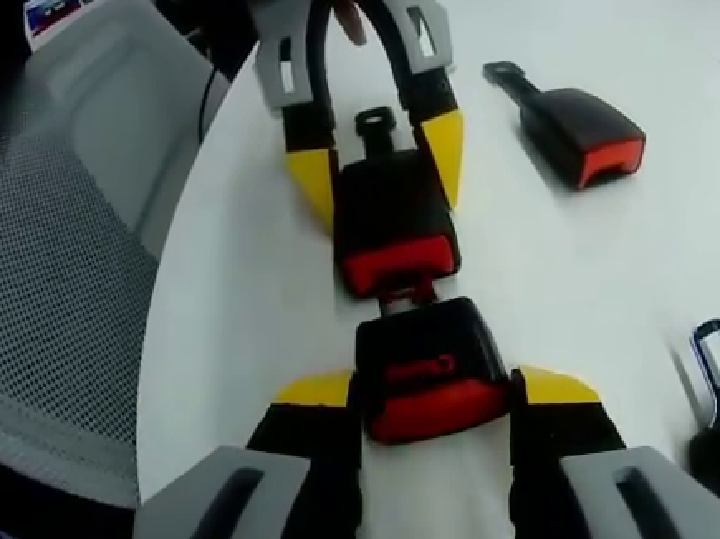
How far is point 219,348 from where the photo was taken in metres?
0.166

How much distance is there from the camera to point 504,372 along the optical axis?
0.357 ft

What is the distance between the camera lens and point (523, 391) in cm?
9.0

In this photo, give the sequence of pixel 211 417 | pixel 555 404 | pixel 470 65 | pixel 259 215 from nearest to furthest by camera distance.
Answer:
1. pixel 555 404
2. pixel 211 417
3. pixel 259 215
4. pixel 470 65

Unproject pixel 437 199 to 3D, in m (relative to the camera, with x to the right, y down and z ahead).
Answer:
(0.034, -0.031, 0.149)

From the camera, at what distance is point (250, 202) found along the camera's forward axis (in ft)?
0.728

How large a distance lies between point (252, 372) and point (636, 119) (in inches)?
11.18

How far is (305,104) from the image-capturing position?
152mm

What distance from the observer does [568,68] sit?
22.2 cm

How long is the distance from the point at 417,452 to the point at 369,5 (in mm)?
199

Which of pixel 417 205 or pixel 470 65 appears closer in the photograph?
pixel 417 205

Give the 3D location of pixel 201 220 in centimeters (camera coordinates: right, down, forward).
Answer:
(-11.3, -3.0, 22.7)

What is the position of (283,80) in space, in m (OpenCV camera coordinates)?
(-0.042, -0.092, 0.154)

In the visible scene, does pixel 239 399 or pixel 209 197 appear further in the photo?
pixel 209 197

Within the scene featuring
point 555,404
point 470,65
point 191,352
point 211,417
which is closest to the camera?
point 555,404

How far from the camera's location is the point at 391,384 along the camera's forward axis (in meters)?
0.112

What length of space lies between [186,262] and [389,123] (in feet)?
0.543

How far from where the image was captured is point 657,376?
0.098 meters

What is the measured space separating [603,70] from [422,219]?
0.797 feet

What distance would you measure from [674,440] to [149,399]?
24.5 centimetres

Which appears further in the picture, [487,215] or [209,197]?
[209,197]

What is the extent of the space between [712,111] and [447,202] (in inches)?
10.06

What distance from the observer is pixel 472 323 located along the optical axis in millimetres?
121
